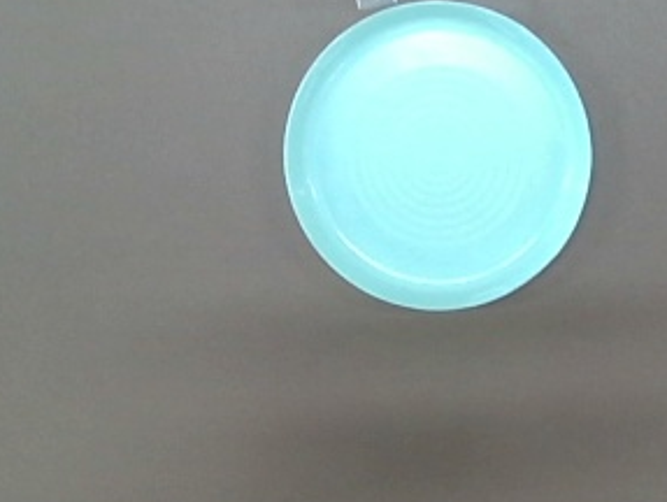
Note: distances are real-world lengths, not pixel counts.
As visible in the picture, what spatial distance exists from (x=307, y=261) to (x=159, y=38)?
16.4 cm

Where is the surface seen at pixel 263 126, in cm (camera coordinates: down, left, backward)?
(-7.7, 4.2, -56.9)

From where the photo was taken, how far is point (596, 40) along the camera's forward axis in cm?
52.9

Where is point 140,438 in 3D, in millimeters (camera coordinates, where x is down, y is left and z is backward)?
(124, 126, -611)

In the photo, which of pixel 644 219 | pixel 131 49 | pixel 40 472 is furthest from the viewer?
pixel 40 472

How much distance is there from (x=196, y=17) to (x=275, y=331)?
0.200 m

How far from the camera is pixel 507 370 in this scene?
22.24 inches

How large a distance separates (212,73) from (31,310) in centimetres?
19.6

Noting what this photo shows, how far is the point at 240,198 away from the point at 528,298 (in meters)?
0.192

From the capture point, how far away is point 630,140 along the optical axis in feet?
1.749

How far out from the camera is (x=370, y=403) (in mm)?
583

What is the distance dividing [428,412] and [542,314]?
97mm

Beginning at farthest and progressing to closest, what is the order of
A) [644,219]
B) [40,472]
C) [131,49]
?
[40,472], [131,49], [644,219]

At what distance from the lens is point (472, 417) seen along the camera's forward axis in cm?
57.3

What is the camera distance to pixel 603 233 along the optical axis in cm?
54.3

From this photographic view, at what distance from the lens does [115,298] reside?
600mm

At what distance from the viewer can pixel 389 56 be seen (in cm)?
54.8

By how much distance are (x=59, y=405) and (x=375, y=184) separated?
258 millimetres

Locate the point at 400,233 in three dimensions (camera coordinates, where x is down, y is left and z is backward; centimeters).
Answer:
(-1.1, -4.3, -56.3)

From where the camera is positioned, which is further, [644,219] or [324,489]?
[324,489]

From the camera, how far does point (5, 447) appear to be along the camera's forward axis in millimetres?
628

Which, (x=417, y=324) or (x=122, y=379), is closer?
(x=417, y=324)

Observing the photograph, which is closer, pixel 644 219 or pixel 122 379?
pixel 644 219
